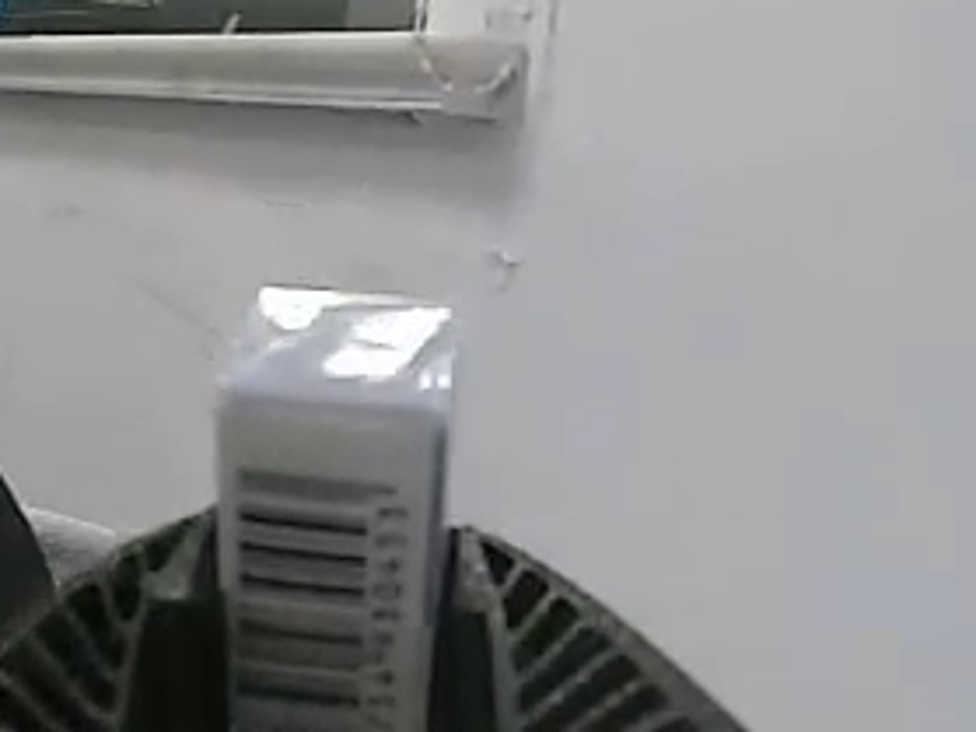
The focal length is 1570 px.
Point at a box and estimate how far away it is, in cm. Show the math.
Pixel: (330, 695)
Endpoints: (229, 677), (432, 677)
Apparent size = 432 - 229 = 203 px
Real size ≈ 1.6 cm
Depth = focal length × real size / apparent size = 1570 × 1.6 / 203 = 12.4 cm
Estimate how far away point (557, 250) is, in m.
0.594
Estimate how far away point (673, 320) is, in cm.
55.1
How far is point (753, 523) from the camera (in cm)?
52.0
